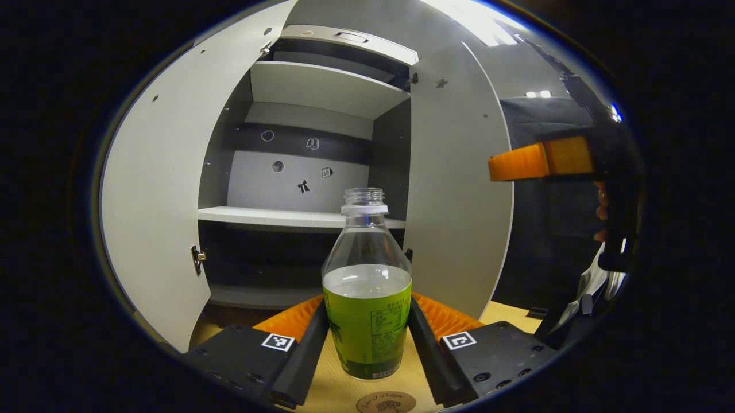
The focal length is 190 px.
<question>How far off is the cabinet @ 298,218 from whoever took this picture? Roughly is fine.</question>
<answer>35 centimetres</answer>
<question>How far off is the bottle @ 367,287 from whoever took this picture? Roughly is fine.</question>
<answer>10 centimetres</answer>
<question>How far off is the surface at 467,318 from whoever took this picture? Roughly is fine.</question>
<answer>8 centimetres</answer>
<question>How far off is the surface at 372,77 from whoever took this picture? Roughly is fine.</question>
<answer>56 centimetres</answer>
